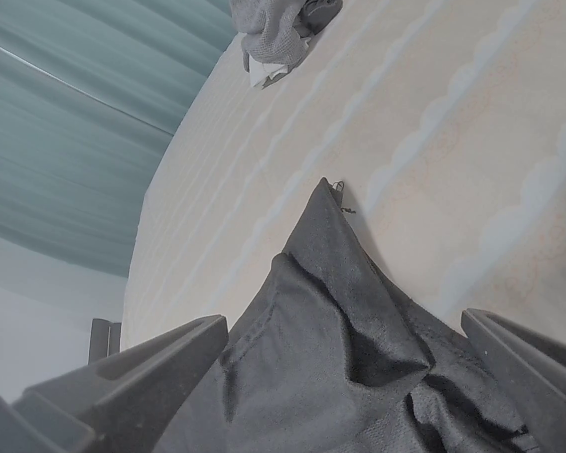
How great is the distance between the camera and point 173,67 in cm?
126.9

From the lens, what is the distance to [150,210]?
1.036 m

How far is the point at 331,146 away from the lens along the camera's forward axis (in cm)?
19.9

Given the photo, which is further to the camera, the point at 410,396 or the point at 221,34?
the point at 221,34

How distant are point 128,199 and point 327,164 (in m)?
2.023

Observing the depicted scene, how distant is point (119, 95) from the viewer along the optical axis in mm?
1308

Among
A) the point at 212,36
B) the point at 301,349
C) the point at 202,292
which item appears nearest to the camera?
the point at 301,349

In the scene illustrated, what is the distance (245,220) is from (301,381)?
0.177 meters

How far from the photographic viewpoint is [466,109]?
0.360ft

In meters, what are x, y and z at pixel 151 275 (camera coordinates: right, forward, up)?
(-0.342, 0.652, -0.130)

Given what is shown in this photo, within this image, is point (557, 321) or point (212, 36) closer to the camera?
point (557, 321)

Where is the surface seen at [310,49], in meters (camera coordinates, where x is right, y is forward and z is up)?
(0.028, 0.289, 0.230)

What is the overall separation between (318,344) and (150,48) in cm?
163.0

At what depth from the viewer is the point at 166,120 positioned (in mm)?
1493

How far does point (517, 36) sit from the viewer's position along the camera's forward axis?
0.274 feet

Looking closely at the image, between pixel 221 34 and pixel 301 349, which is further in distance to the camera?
pixel 221 34

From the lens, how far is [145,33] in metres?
1.100

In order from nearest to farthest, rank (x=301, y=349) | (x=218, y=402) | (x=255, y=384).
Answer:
1. (x=301, y=349)
2. (x=255, y=384)
3. (x=218, y=402)

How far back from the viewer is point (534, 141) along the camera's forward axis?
0.078 meters

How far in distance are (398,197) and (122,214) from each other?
2.206 metres

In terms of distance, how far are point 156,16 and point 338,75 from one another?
145.1 cm

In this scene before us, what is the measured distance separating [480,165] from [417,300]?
75mm

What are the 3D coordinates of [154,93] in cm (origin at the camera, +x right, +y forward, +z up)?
(-78.7, 135.5, 74.0)
